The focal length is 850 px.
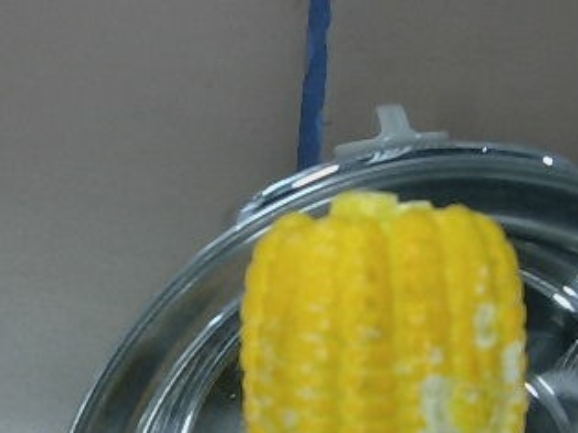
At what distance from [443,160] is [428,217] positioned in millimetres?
93

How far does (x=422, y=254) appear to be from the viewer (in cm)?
14.6

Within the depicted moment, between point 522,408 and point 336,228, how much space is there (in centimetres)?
4.7

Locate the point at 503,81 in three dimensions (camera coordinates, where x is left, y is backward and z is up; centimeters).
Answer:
(-9.4, -37.4, 5.9)

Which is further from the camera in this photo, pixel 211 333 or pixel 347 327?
pixel 211 333

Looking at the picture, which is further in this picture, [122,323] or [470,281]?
[122,323]

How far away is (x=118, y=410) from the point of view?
0.783 feet

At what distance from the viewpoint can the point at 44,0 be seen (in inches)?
14.84

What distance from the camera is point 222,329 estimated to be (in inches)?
10.04

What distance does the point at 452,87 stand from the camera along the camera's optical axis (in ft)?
1.226

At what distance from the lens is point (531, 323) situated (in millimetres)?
314

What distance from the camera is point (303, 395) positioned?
14.2 centimetres

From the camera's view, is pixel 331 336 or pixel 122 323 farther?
pixel 122 323

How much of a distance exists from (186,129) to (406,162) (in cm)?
15.2

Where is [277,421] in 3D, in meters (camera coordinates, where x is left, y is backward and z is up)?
(0.002, -0.144, -0.035)

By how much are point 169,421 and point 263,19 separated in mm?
191

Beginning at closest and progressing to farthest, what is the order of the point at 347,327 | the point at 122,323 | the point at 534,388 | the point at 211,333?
the point at 347,327 < the point at 211,333 < the point at 534,388 < the point at 122,323

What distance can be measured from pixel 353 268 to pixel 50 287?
25.2cm

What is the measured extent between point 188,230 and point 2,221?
0.260 ft

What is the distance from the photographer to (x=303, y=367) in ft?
0.466

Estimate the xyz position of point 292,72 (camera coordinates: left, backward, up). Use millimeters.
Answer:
(-2, -374, 62)

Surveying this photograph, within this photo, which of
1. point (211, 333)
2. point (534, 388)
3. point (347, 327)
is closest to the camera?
point (347, 327)

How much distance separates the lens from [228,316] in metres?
0.252
